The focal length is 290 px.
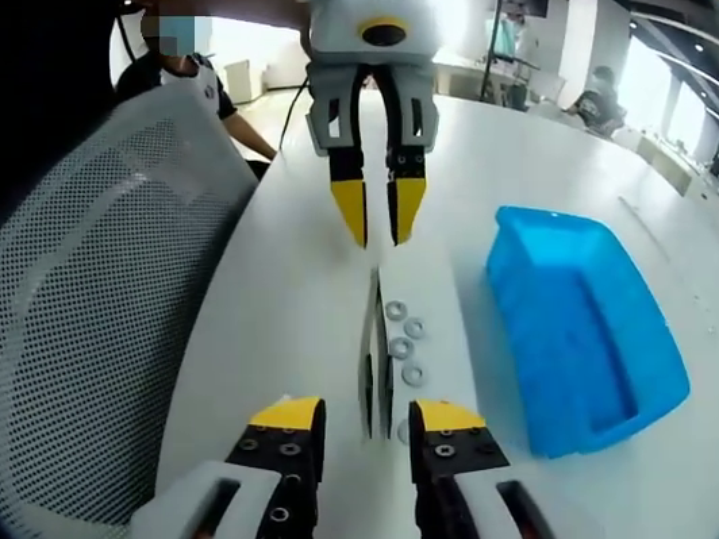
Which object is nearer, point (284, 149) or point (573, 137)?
point (284, 149)

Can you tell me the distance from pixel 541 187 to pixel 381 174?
219mm

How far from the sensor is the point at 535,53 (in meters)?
2.304

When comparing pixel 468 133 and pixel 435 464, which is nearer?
pixel 435 464

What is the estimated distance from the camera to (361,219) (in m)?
0.183

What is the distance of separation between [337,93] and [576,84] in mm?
3947

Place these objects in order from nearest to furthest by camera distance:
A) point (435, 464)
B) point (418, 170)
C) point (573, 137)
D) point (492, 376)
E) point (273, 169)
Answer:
point (435, 464)
point (492, 376)
point (418, 170)
point (273, 169)
point (573, 137)

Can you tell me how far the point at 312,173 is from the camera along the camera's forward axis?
0.312m

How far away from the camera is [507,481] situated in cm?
4.8

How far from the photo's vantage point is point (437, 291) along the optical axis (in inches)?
7.78

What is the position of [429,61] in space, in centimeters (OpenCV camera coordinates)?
(4.2, -13.1, 14.1)

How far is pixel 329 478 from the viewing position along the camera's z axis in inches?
4.47

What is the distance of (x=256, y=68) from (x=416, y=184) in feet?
13.675

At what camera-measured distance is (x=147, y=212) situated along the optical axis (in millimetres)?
180

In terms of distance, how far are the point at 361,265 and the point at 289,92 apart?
4326 mm

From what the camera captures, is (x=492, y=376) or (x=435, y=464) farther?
(x=492, y=376)

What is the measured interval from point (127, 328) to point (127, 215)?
8.4 cm

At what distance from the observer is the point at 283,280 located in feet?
0.665

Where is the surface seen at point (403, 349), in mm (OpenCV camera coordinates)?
(26, 48, 166)

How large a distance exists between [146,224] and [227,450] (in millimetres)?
174

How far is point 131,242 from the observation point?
0.163 m

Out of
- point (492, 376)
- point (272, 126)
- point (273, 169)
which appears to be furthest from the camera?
point (272, 126)

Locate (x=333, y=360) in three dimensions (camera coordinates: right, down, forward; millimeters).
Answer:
(-16, 53, 161)
